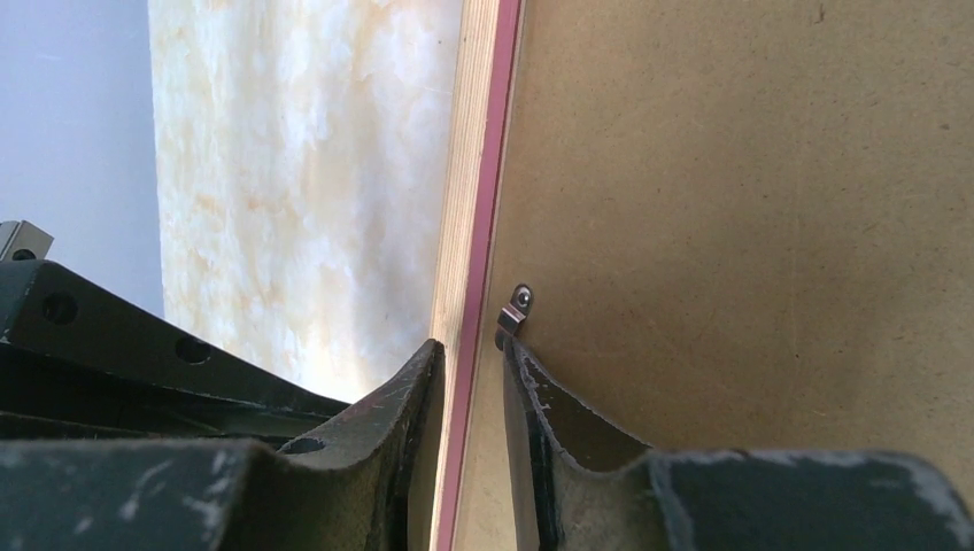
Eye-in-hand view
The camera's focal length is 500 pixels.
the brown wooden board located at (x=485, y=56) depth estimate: 6 in
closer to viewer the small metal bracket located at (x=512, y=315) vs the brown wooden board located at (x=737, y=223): the brown wooden board
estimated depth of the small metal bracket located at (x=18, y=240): 5 in
